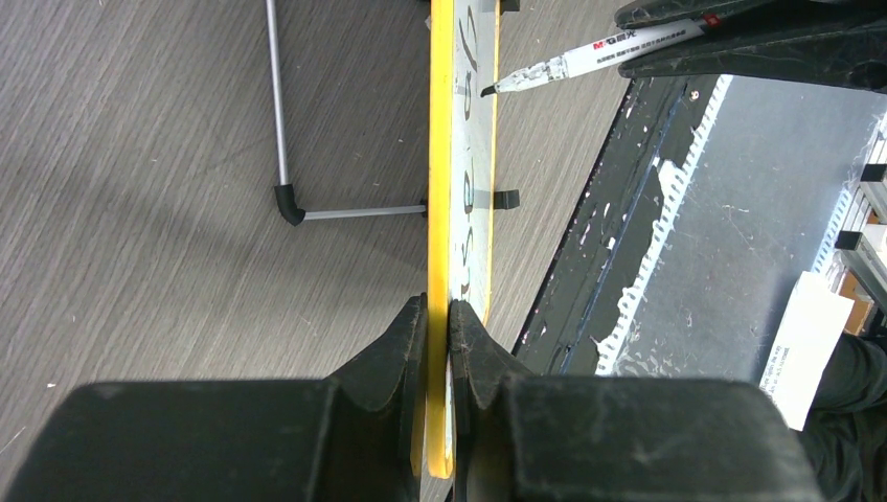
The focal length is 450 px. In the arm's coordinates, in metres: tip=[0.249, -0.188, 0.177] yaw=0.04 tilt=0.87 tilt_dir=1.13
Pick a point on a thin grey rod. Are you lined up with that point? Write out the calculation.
Thin grey rod: at (272, 25)
Going straight down, the gripper lands at: (318, 252)
Error right in the picture ≈ -0.024 m
Error up in the picture ≈ 0.134 m
Picture right, in the arm's axes = (cos(yaw), sin(yaw)) = (cos(0.04), sin(0.04)) = (0.999, 0.040)
Picture up, in the arm's axes = (-sin(yaw), cos(yaw)) = (-0.040, 0.999)
Move = error right × picture right + error up × picture up = -0.024 × (0.999, 0.040) + 0.134 × (-0.040, 0.999) = (-0.029, 0.133) m
New position = tip + move = (0.249, -0.188) + (-0.029, 0.133) = (0.220, -0.055) m
Length of the move = √((-0.029)² + 0.133²) = 0.136 m
Lined up (within 0.02 m)? 0.136 ≥ 0.02, so no
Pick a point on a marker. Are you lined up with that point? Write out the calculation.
Marker: at (620, 47)
Going straight down, the gripper lands at: (318, 252)
Error right in the picture ≈ 0.072 m
Error up in the picture ≈ 0.090 m
Picture right, in the arm's axes = (cos(yaw), sin(yaw)) = (cos(0.04), sin(0.04)) = (0.999, 0.040)
Picture up, in the arm's axes = (-sin(yaw), cos(yaw)) = (-0.040, 0.999)
Move = error right × picture right + error up × picture up = 0.072 × (0.999, 0.040) + 0.090 × (-0.040, 0.999) = (0.068, 0.093) m
New position = tip + move = (0.249, -0.188) + (0.068, 0.093) = (0.317, -0.095) m
Length of the move = √(0.068² + 0.093²) = 0.115 m
Lined up (within 0.02 m)? 0.115 ≥ 0.02, so no
